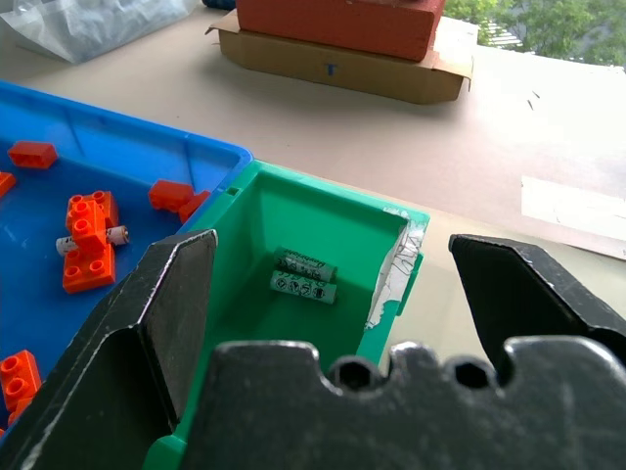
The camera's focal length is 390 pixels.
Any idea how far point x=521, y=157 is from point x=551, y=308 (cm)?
36.6 cm.
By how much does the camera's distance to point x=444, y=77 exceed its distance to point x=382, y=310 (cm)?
25.1 cm.
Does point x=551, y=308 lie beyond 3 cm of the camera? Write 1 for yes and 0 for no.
1
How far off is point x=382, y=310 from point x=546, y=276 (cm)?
11.4 cm.
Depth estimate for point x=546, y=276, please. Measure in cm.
6.7 cm.
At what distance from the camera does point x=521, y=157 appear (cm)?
37.7 cm.
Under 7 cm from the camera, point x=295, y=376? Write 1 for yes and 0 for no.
1
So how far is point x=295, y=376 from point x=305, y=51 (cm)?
46.1 cm.
